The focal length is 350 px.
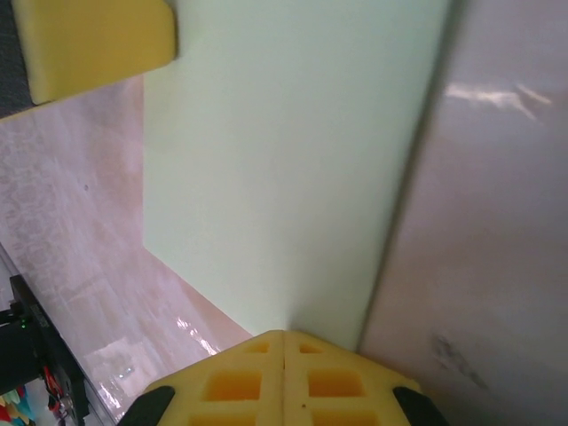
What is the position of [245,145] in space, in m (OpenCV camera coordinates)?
(-0.010, -0.018, 0.088)

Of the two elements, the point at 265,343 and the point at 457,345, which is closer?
the point at 457,345

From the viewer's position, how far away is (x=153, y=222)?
0.430 feet

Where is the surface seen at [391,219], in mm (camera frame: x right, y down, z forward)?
(20, 1, 65)

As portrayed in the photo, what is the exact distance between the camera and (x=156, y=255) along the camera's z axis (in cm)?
13.6

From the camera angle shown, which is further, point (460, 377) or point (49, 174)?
point (49, 174)

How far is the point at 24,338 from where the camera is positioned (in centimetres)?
32.1

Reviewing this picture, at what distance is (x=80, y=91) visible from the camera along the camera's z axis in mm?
79

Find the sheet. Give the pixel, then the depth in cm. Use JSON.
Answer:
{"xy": [284, 161], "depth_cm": 8.0}

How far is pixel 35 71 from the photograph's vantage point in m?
0.070

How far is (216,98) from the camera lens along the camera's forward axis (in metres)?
0.091

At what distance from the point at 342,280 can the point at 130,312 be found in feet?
0.448

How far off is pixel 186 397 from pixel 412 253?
0.156 ft

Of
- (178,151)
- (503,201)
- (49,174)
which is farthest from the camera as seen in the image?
(49,174)

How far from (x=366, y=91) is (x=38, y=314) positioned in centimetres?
38.1

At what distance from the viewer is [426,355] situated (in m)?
0.066

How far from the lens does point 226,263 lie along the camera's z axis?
0.343 ft

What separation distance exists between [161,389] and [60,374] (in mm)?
316
